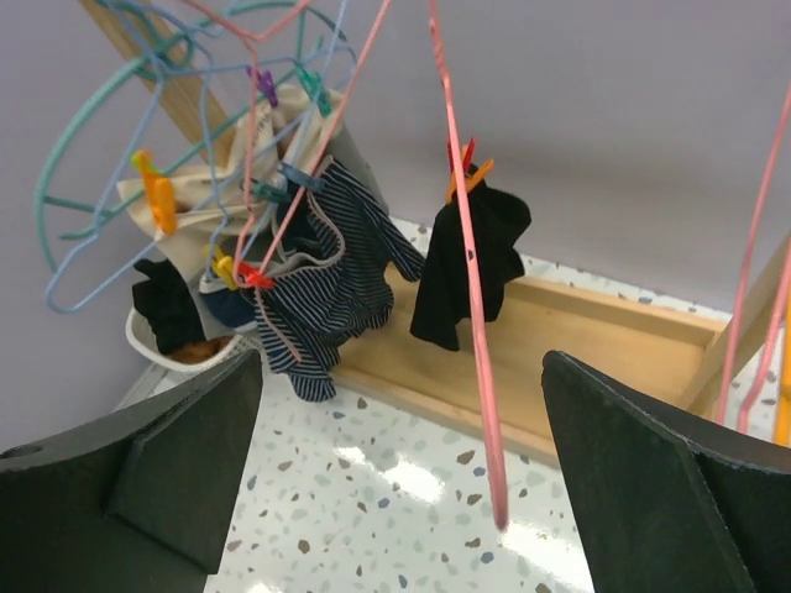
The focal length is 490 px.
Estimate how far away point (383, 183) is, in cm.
84.9
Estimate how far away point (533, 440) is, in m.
0.588
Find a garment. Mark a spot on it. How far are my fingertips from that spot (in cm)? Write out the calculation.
Where the fingertips would meet: pixel (400, 362), depth ≈ 14.9 cm
Garment: pixel (319, 305), depth ≈ 57.5 cm
Ahead = object depth - fingertip depth = 57.5 - 14.9 = 42.6 cm
Right of the fingertips ≈ -10.0 cm
Down from the fingertips ≈ -1.6 cm
Distance = √(ahead² + right² + down²) = √(42.6² + (-10.0)² + (-1.6)²) = 43.8 cm
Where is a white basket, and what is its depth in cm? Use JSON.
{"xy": [141, 336], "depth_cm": 78.5}
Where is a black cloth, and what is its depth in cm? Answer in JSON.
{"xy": [163, 302], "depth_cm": 74.1}
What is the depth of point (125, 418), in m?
0.092
